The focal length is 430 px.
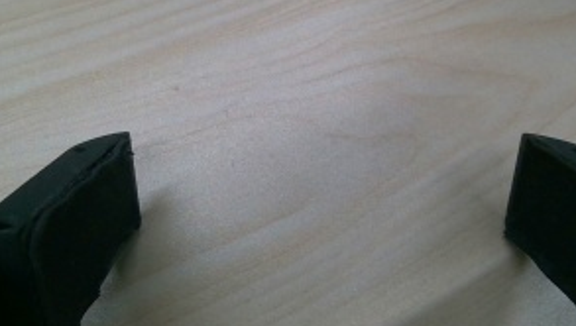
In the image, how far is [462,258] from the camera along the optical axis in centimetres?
9.8

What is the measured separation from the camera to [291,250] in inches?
3.90

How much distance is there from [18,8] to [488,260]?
0.490ft

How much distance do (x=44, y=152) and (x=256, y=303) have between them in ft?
0.218

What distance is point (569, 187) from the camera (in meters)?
0.069

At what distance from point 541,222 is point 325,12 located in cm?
8.3

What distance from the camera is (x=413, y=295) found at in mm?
95

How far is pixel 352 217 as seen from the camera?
10.2 cm

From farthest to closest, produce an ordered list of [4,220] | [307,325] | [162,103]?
1. [162,103]
2. [307,325]
3. [4,220]

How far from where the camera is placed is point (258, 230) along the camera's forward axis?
10.1cm

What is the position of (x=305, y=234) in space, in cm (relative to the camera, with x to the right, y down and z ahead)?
(0.4, 1.7, 10.0)

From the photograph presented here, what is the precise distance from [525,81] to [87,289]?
0.118m

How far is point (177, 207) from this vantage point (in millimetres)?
103

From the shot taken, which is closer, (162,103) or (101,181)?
(101,181)

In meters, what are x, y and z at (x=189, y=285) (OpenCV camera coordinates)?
(-0.022, 0.027, 0.095)

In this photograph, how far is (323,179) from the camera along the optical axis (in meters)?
0.106

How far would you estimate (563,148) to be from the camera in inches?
2.88

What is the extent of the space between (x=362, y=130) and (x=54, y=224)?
7.4cm

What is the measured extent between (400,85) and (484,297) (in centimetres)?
5.6

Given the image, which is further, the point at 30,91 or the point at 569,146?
the point at 30,91

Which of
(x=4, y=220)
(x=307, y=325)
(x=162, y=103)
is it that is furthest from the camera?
(x=162, y=103)

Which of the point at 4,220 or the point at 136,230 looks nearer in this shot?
the point at 4,220

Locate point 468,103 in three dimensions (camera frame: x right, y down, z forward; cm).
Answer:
(4.9, -1.6, 11.4)
